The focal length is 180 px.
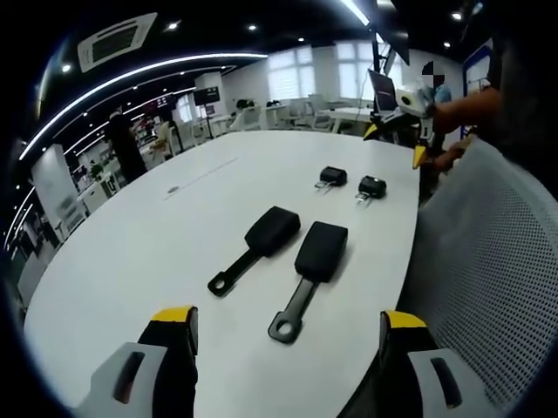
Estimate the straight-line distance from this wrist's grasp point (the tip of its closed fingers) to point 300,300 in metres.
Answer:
0.083

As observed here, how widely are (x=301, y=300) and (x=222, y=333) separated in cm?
9.8

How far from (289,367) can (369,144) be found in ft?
2.254

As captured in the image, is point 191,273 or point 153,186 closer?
point 191,273

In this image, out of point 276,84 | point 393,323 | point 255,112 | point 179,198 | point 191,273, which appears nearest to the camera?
point 393,323

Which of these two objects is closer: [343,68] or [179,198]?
[179,198]

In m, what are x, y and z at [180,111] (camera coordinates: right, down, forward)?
(-3.297, -3.380, 4.213)

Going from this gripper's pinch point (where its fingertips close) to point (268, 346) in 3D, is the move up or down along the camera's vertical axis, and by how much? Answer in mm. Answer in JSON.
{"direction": "down", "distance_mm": 69}

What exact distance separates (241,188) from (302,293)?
0.966ft

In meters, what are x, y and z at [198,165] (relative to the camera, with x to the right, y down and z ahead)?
(-0.334, -0.211, 0.610)

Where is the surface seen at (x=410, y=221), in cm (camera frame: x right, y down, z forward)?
(21.2, -0.1, 27.5)

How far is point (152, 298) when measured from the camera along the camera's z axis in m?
0.205

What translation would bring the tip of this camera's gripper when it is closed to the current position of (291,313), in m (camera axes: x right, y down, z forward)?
(0.000, 0.040, 0.067)

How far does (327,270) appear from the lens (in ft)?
0.663

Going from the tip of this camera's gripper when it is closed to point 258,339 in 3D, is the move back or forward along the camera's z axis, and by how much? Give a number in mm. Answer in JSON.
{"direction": "forward", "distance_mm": 51}

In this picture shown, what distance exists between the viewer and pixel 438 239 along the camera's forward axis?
0.211 m

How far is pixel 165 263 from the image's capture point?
0.845 feet

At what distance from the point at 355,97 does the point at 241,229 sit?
13.906 feet

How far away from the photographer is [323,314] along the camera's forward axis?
18.2 centimetres

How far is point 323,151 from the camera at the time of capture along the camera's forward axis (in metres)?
0.559

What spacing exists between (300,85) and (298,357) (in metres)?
4.896

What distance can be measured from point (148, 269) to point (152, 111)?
606.5cm

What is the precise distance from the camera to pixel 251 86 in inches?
165.61

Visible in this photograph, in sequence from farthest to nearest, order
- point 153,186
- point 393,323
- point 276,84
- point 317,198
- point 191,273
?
1. point 276,84
2. point 153,186
3. point 317,198
4. point 191,273
5. point 393,323

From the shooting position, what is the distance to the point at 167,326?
0.071 metres

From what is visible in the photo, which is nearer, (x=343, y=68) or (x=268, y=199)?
(x=268, y=199)

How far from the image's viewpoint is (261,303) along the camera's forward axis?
0.656ft
